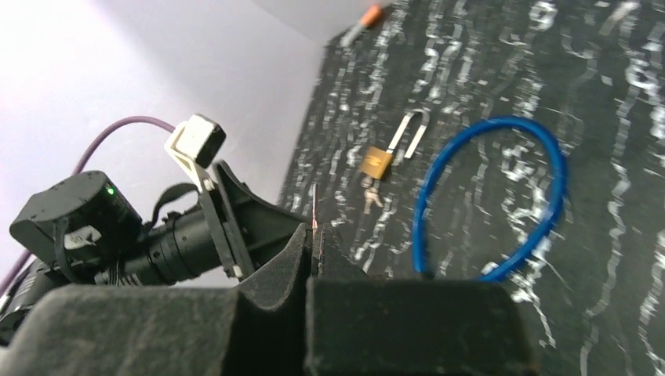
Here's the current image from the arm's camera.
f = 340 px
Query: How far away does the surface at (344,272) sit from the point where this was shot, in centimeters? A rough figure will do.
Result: I'd say 9 centimeters.
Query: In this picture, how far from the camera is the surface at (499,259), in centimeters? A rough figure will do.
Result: 35 centimeters from the camera.
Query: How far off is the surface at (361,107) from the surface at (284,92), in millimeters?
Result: ~306 millimeters
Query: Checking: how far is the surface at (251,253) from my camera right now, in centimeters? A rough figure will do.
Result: Around 27 centimeters.
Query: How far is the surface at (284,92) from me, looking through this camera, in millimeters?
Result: Estimated at 891 millimeters.
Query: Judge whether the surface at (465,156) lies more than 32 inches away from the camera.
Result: no
